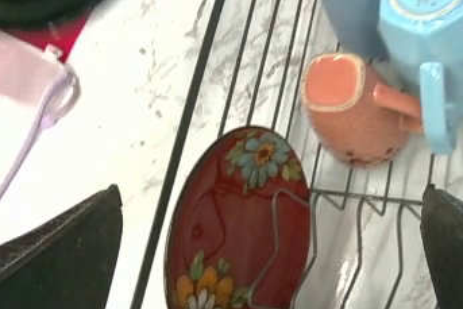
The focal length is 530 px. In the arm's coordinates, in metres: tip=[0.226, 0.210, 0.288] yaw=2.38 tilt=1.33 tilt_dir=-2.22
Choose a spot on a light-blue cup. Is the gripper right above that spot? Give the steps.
Light-blue cup: pixel (443, 26)
Spot straight below the gripper: (427, 307)
Error right in the picture ≈ 0.048 m
Error up in the picture ≈ 0.138 m
Picture right, in the arm's axes = (cos(yaw), sin(yaw)) = (cos(2.38), sin(2.38)) = (-0.724, 0.690)
Picture up, in the arm's axes = (-sin(yaw), cos(yaw)) = (-0.690, -0.724)
Move = error right × picture right + error up × picture up = 0.048 × (-0.724, 0.690) + 0.138 × (-0.690, -0.724) = (-0.130, -0.067) m
Target = tip + move = (0.226, 0.210) + (-0.130, -0.067) = (0.096, 0.143) m
Length of the move = √((-0.130)² + (-0.067)²) = 0.146 m
Lined up (within 0.02 m)? 0.146 ≥ 0.02, so no
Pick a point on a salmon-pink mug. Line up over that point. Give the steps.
Salmon-pink mug: pixel (365, 120)
Spot straight below the gripper: (427, 307)
Error right in the picture ≈ -0.013 m
Error up in the picture ≈ 0.109 m
Picture right, in the arm's axes = (cos(yaw), sin(yaw)) = (cos(2.38), sin(2.38)) = (-0.724, 0.690)
Picture up, in the arm's axes = (-sin(yaw), cos(yaw)) = (-0.690, -0.724)
Move = error right × picture right + error up × picture up = -0.013 × (-0.724, 0.690) + 0.109 × (-0.690, -0.724) = (-0.066, -0.088) m
Target = tip + move = (0.226, 0.210) + (-0.066, -0.088) = (0.160, 0.122) m
Length of the move = √((-0.066)² + (-0.088)²) = 0.110 m
Lined up before moving (within 0.02 m)? 0.110 ≥ 0.02, so no
